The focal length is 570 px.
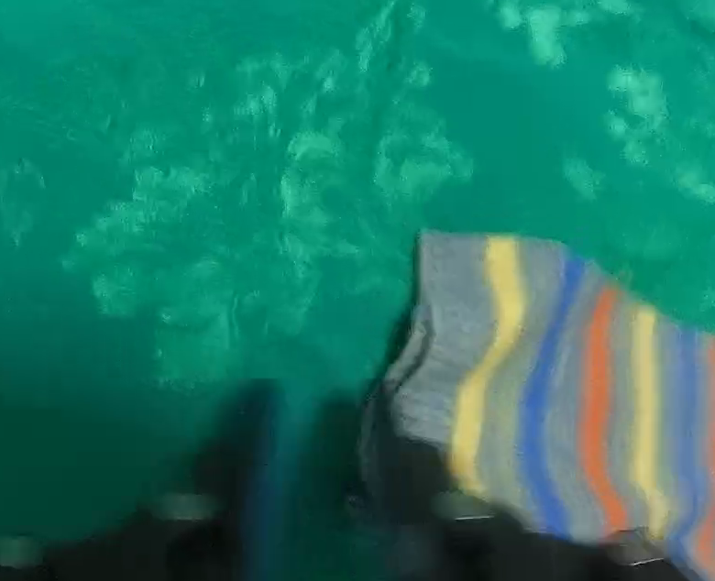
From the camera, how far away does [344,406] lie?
13.6 cm

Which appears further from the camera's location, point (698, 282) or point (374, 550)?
point (698, 282)

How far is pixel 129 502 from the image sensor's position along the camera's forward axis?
0.107 meters

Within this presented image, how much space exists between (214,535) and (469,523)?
37mm

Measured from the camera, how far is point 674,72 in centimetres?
27.9

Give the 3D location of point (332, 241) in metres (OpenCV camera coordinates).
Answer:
(-0.007, -0.013, 0.147)

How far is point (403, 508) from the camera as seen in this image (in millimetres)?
84

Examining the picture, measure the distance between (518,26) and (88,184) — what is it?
18.4 centimetres

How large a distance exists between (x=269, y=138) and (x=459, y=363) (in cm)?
7.9

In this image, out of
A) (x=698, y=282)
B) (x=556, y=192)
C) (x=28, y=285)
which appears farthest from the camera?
(x=698, y=282)

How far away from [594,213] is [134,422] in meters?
0.170

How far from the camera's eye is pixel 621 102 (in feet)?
0.769

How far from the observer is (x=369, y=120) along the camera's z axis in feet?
0.538

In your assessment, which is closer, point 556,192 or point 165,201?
point 165,201

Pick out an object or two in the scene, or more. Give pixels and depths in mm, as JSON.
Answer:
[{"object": "sleeve cuff", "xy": [474, 324], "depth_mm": 156}]

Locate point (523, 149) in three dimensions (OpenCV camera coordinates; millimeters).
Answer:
(60, -49, 191)

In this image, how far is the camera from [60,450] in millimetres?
104

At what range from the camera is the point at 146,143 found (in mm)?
132
